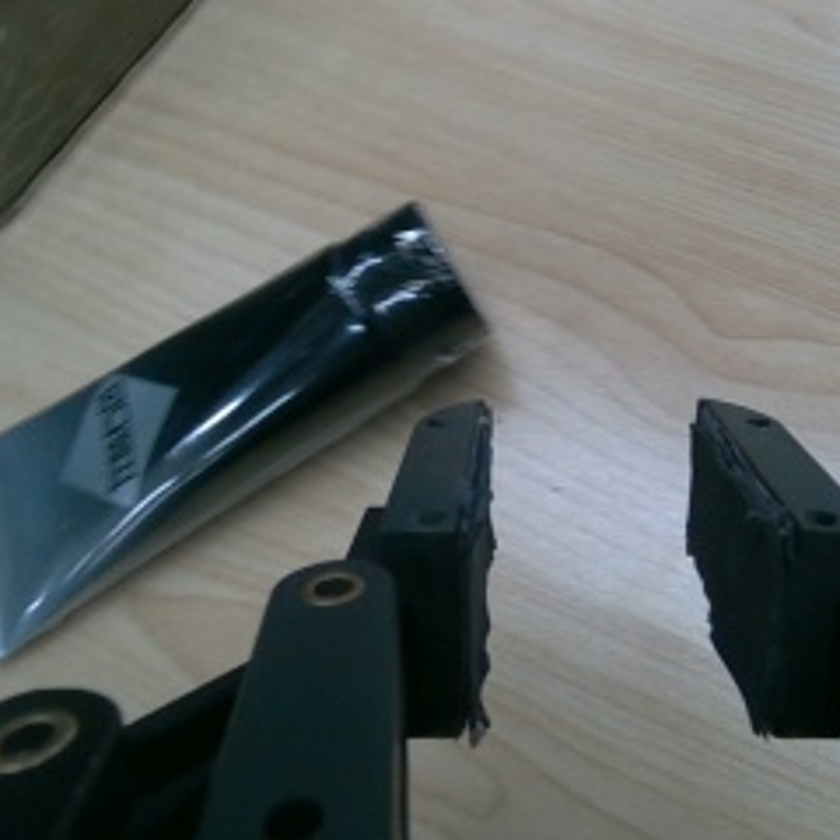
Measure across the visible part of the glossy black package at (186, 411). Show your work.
Actual size ≈ 4.2 cm
Edge pixels: (147, 351), (241, 495)
Size in the image = sqrt((241 - 147)^2 + (495 - 351)^2) = 172 px
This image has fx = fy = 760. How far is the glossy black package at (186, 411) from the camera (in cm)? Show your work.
Depth = focal length * actual size / size in the image = 760 * 4.2 / 172 = 18.6 cm
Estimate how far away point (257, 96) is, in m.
0.247
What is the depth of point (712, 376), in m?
0.189
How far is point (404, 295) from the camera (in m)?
0.171
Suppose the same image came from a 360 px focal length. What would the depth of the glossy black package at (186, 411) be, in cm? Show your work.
Depth = focal length * actual size / size in the image = 360 * 4.2 / 172 = 8.8 cm
